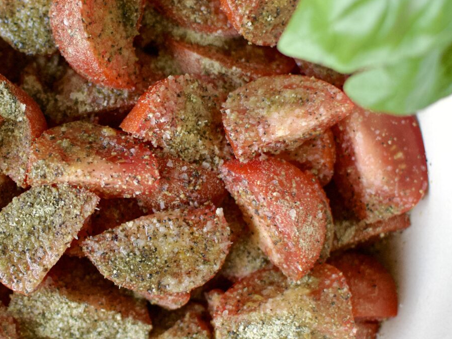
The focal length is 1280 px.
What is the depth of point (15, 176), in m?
0.39
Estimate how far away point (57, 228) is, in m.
0.38
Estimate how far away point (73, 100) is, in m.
0.40
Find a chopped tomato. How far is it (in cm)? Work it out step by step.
Pixel: (162, 250)
Edges: (92, 261), (228, 239)
Span in the image = sqrt((228 - 92)^2 + (261 - 239)^2) = 138 px
True span: about 4.2 cm
Depth = focal length * true span / span in the image = 1280 * 4.2 / 138 = 39.0 cm
